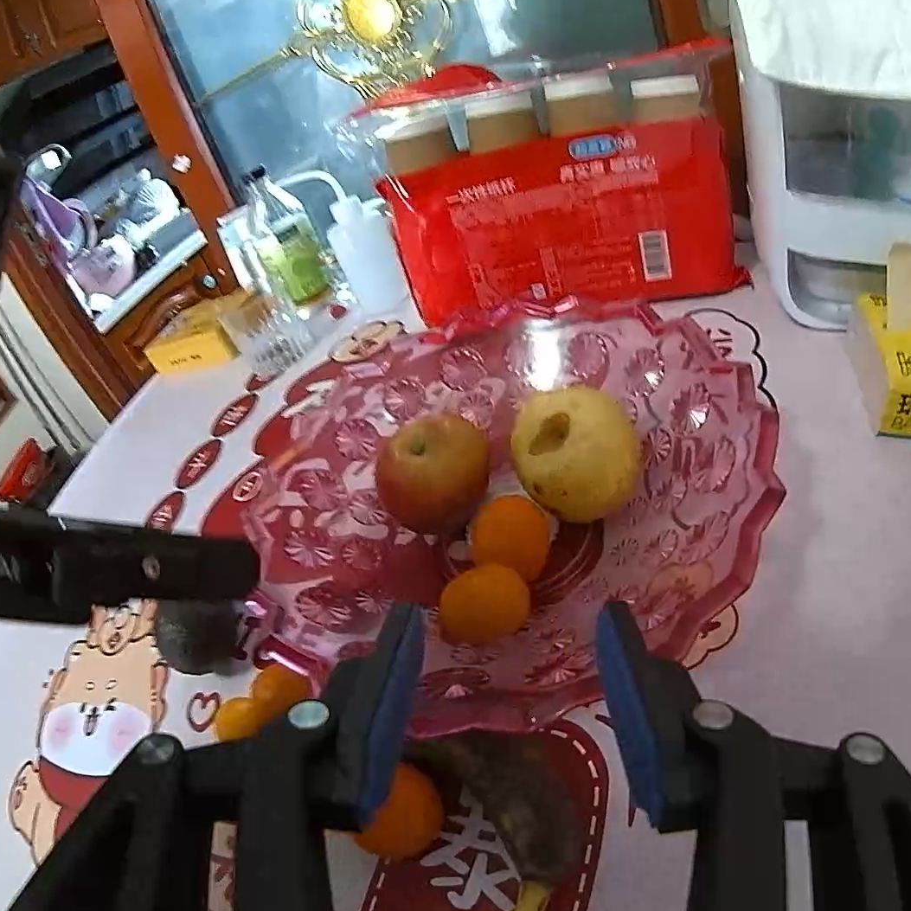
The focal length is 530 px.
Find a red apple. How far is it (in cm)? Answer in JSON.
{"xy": [433, 470], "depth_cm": 27.4}
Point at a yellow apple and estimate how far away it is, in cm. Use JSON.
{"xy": [576, 457], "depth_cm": 24.8}
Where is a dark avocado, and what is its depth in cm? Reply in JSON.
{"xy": [195, 638], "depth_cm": 25.4}
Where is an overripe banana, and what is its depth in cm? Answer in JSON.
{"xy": [507, 816], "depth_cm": 17.5}
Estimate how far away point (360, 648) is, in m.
0.221
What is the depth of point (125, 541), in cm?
9.8
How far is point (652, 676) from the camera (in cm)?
8.9
